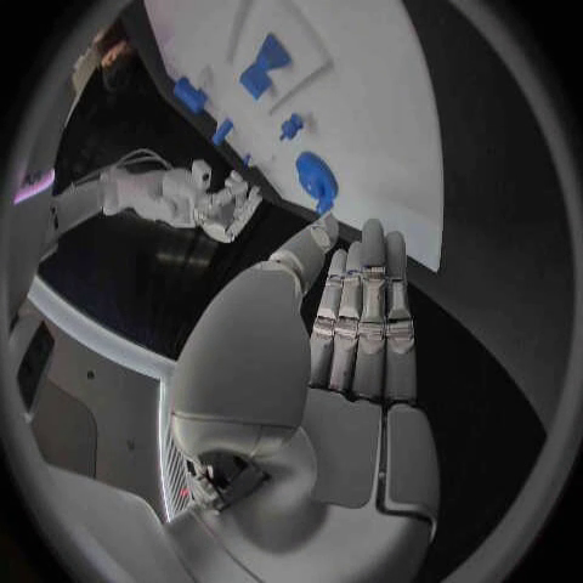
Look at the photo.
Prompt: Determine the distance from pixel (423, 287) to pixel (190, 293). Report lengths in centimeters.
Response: In the real scene, pixel (423, 287) and pixel (190, 293) are separated by 173 cm, point to point.

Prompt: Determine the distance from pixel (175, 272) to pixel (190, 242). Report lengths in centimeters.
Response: In the real scene, pixel (175, 272) and pixel (190, 242) are separated by 29 cm, point to point.

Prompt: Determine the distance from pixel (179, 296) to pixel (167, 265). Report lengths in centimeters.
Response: In the real scene, pixel (179, 296) and pixel (167, 265) are separated by 30 cm, point to point.

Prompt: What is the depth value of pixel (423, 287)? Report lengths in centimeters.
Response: In this image, the depth of pixel (423, 287) is roughly 19 cm.

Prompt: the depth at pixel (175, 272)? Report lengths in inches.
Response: Seen from the camera, pixel (175, 272) lies at a depth of 51 in.

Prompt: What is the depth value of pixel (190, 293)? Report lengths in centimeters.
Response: From the viewpoint of this photo, pixel (190, 293) is 143 cm away.

